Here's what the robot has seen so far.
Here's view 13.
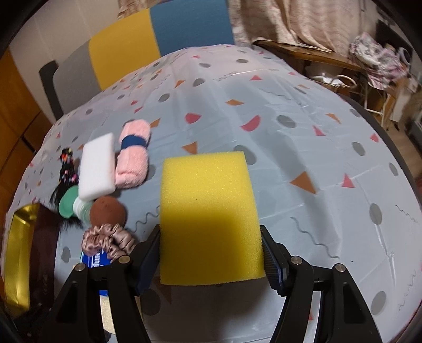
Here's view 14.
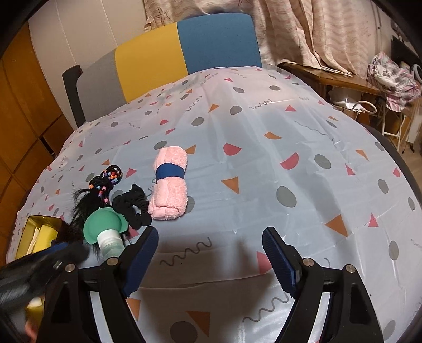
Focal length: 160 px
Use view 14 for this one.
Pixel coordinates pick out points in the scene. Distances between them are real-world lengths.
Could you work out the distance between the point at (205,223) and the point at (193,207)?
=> roughly 3.1 centimeters
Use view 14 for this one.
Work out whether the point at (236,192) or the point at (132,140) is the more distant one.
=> the point at (132,140)
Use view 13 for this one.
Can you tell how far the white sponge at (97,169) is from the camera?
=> roughly 17.6 centimeters
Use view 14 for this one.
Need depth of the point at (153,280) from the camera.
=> roughly 16.1 centimeters
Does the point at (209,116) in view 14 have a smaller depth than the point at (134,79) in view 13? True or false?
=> true
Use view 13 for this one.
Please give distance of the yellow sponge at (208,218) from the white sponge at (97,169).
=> roughly 17.0 centimeters
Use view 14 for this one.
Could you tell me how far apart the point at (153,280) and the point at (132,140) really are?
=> roughly 37.6 centimeters
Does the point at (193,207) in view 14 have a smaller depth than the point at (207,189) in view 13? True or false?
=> false
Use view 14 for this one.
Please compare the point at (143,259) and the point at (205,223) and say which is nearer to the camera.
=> the point at (143,259)
